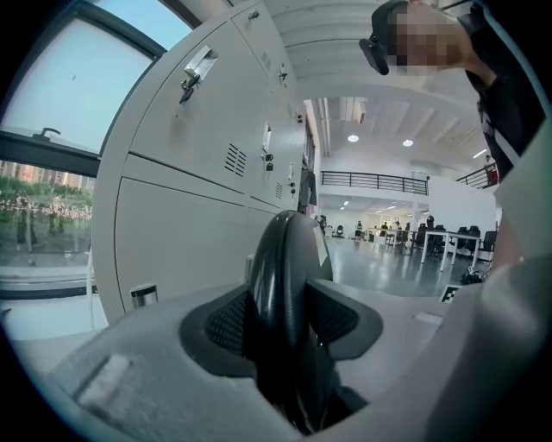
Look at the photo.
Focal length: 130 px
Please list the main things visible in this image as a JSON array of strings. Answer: ["lockers", "keys", "window", "person", "cap", "black railing", "ceiling lights", "tables", "chairs", "black and grey device in the foreground"]
How much distance lies between point (363, 185) and point (196, 287), point to point, in millimeters? Answer: 7520
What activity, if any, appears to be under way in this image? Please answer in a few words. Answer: Unclear; a person is beside the camera near lockers.
If I'm looking through this camera, how far away is point (303, 176), in millimeters? Answer: 1666
Give me the range from the camera to the lockers near (190, 173). Give it in millimeters. Answer: 182
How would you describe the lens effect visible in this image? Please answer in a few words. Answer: Strong fisheye distortion with dark corners.
